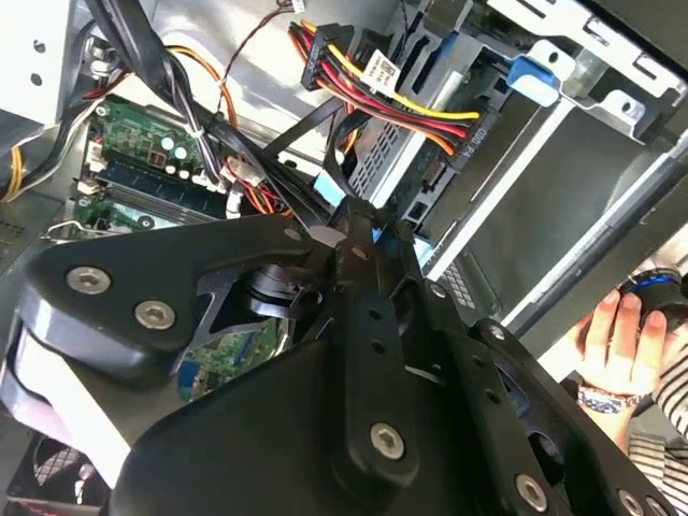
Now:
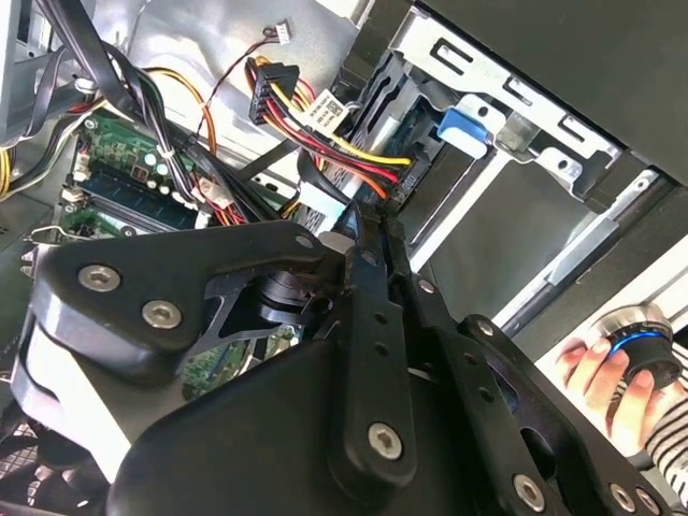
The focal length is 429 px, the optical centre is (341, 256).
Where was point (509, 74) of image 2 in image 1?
[589, 14]
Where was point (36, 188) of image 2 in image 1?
[46, 184]
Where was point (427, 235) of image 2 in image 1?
[488, 190]
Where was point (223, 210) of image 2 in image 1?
[253, 188]
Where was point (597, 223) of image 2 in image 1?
[658, 163]
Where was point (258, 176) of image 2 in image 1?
[279, 154]
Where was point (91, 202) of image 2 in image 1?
[108, 193]
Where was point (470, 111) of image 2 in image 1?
[540, 58]
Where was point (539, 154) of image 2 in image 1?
[602, 98]
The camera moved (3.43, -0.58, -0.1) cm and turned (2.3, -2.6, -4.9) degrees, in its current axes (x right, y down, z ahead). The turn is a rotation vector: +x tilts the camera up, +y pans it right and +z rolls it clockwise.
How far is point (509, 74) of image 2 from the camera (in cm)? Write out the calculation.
In image 1: (589, 14)
Lens distortion: small
Without the rotation = (589, 14) rotated by (-2.3, 2.6, 4.9) degrees = (630, 53)
Shift in x = 630 - 509 = 121 px
Pixels from centre = 630 - 341 = 289 px
Depth = (focal length · move right - pixels from centre · move ahead) / shift = (429 · 3.43 - 289 · (-0.1)) / 121 = (1471.47 - (-28.9)) / 121 = 1500.37 / 121 = 12.4 cm
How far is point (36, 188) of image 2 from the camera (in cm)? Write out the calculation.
In image 1: (46, 184)
Lens distortion: small
Without the rotation = (46, 184) rotated by (-2.3, 2.6, 4.9) degrees = (82, 180)
Shift in x = 82 - 36 = 46 px
Pixels from centre = 82 - 341 = -259 px
Depth = (focal length · move right - pixels from centre · move ahead) / shift = (429 · 3.43 - (-259) · (-0.1)) / 46 = (1471.47 - 25.9) / 46 = 1445.57 / 46 = 31.4 cm
